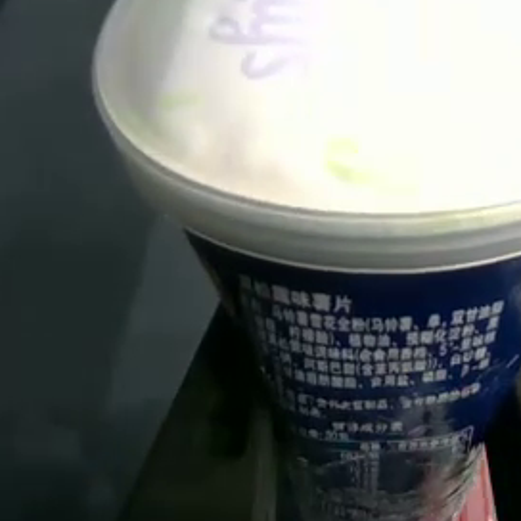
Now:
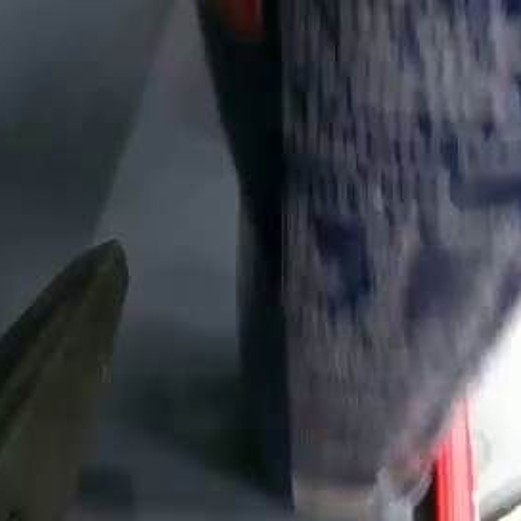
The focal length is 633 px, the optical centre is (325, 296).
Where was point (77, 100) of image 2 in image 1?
[105, 189]
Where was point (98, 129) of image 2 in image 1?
[126, 217]
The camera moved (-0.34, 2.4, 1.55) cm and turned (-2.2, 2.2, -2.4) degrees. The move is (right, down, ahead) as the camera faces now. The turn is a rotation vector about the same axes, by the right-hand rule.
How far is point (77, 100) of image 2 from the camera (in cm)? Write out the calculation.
Same point in image 1: (105, 189)
Lens distortion: small
With the camera's turn undone = (105, 189) rotated by (2.2, -2.2, 2.4) degrees = (81, 152)
Disparity in y = 152 − 100 = 52 px
Pixels from centre = 152 − 296 = -144 px
Depth = (focal length × move down − pixels from centre × move ahead) / disparity = (633 × 2.4 − (-144) × 1.55) / 52 = (1519.2 − (-223.2)) / 52 = 1742.4 / 52 = 33.5 cm
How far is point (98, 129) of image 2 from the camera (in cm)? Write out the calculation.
Same point in image 1: (126, 217)
Lens distortion: small
With the camera's turn undone = (126, 217) rotated by (2.2, -2.2, 2.4) degrees = (102, 182)
Disparity in y = 182 − 129 = 53 px
Pixels from centre = 182 − 296 = -114 px
Depth = (focal length × move down − pixels from centre × move ahead) / disparity = (633 × 2.4 − (-114) × 1.55) / 53 = (1519.2 − (-176.7)) / 53 = 1695.9 / 53 = 32.0 cm
